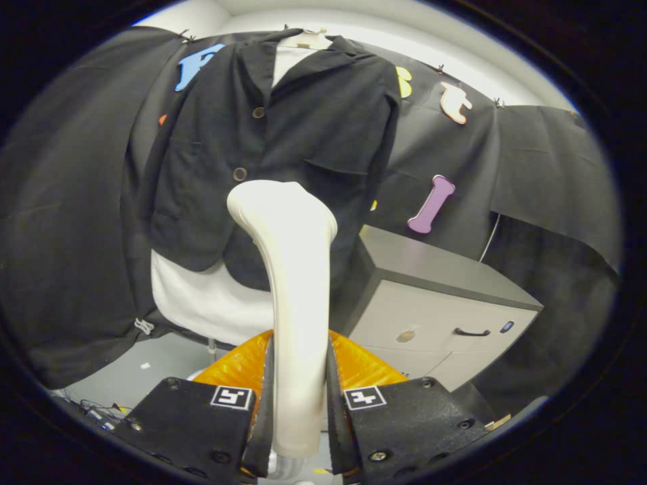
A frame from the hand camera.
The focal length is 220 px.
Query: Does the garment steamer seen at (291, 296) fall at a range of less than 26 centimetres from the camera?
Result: yes
